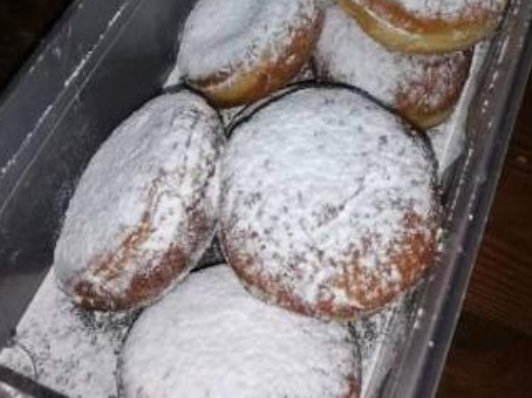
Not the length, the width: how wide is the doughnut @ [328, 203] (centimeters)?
I'd estimate 8.8 cm.

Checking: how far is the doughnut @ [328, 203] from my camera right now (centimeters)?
About 43.1 cm from the camera.

